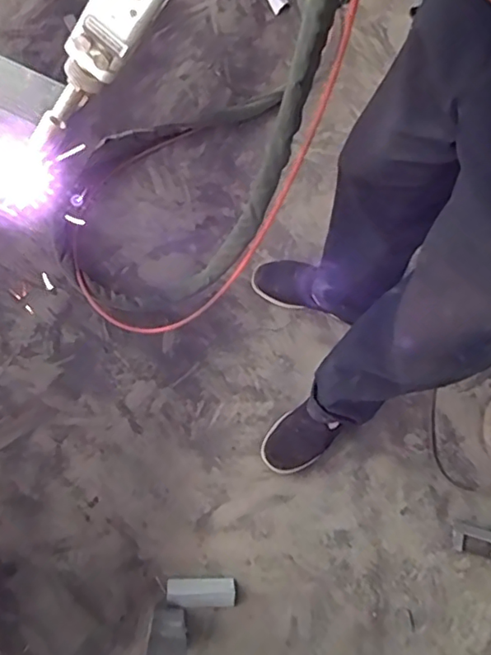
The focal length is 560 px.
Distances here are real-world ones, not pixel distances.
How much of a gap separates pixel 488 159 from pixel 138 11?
41.7 cm

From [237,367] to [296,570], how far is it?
42.2 cm

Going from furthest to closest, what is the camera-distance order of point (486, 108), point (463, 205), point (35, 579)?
1. point (35, 579)
2. point (463, 205)
3. point (486, 108)

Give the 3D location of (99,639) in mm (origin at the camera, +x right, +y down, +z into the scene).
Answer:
(-273, 579, 1049)

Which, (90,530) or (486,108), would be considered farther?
(90,530)

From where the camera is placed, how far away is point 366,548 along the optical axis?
3.816 ft

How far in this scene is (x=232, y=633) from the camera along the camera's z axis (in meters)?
1.07

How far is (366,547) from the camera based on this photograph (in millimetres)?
1163

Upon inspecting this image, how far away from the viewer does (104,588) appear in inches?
42.31

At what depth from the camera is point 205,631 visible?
107.4 cm

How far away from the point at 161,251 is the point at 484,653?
3.457 ft

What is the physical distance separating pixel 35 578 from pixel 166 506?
10.84 inches

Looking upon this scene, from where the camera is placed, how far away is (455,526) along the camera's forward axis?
1.18 meters

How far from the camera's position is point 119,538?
3.610ft

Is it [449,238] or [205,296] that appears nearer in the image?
[449,238]

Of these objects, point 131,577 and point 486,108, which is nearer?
point 486,108

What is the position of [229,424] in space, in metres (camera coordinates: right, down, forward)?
(-0.035, 0.205, 1.191)

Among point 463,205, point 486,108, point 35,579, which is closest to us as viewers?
point 486,108

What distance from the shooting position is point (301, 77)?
0.82 metres

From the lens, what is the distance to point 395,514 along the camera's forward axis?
1187 millimetres

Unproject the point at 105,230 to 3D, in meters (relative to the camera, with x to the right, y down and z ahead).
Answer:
(-0.326, -0.224, 1.262)

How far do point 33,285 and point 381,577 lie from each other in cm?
94.6

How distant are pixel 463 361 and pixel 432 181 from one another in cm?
28.1
